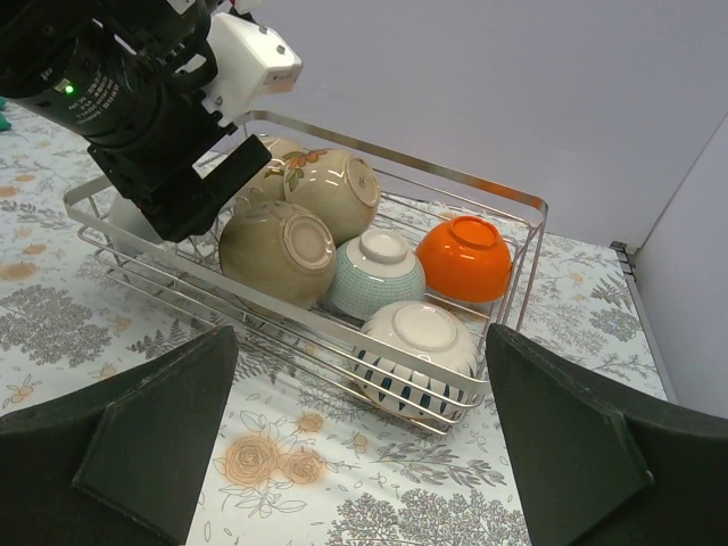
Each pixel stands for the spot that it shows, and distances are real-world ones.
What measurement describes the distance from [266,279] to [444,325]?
15.3cm

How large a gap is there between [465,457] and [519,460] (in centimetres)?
28.0

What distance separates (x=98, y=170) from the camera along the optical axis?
638 millimetres

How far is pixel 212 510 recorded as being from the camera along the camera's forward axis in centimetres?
31.4

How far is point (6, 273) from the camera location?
46.0 cm

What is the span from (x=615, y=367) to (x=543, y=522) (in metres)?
0.44

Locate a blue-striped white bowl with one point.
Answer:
(415, 347)

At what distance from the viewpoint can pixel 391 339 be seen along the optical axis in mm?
358

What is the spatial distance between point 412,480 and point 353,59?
55.3 centimetres

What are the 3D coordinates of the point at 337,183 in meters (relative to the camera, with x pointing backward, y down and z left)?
(-0.453, -0.096, 0.027)

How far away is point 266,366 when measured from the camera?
417 mm

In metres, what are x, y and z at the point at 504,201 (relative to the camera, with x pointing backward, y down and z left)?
(-0.714, -0.122, -0.224)

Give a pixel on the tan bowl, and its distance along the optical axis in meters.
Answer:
(279,251), 0.370 meters

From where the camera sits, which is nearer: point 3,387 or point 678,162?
point 3,387

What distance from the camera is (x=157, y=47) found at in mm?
220

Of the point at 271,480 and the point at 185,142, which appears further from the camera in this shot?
the point at 271,480

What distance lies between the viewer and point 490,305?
0.53 meters

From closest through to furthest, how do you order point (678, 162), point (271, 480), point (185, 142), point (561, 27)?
1. point (185, 142)
2. point (271, 480)
3. point (561, 27)
4. point (678, 162)

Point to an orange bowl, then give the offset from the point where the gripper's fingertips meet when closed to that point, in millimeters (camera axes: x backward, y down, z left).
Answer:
(463, 257), offset (-324, -41, -106)

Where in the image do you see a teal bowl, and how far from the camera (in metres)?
[378, 274], 0.432 metres

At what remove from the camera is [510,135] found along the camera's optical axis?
0.65 meters
